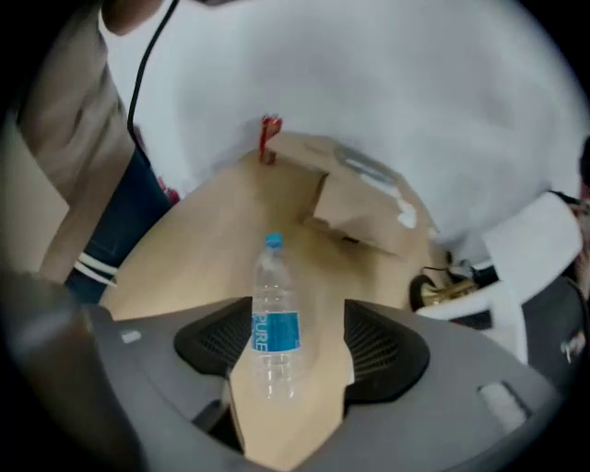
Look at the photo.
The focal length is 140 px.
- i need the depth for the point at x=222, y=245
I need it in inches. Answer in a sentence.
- The point at x=222, y=245 lies at roughly 7.5 inches from the camera.
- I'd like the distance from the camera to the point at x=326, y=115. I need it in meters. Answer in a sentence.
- The range from the camera to the point at x=326, y=115 is 0.295 meters.
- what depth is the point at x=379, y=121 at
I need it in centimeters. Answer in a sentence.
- The point at x=379, y=121 lies at roughly 26.6 centimeters from the camera.
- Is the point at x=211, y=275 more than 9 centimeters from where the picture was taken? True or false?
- True
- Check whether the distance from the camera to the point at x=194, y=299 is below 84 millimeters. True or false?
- False
